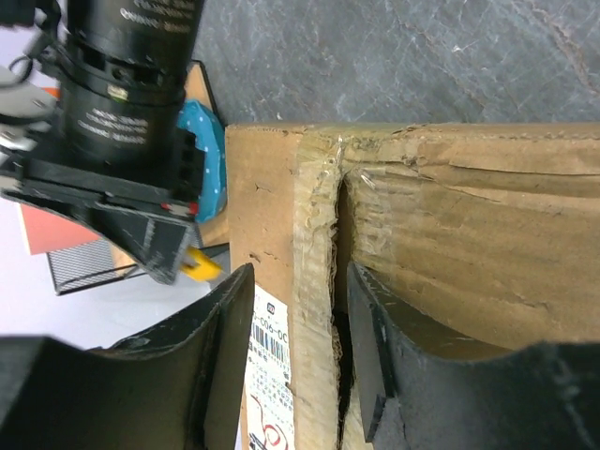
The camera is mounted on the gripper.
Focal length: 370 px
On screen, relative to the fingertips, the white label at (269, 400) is lower.
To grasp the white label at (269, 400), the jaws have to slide left.
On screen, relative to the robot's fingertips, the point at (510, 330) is lower.
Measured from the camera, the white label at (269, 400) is 21.7 centimeters away.
